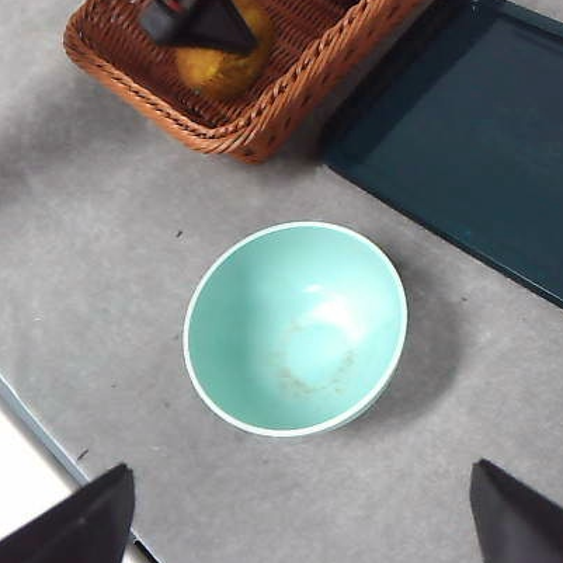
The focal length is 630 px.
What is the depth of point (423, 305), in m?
0.371
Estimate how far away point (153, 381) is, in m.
0.398
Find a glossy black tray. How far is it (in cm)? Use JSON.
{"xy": [544, 164], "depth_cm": 37.9}
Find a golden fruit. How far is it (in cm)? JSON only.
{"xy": [223, 59], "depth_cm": 42.0}
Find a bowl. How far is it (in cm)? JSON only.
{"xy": [294, 329], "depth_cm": 38.3}
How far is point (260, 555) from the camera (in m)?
0.341
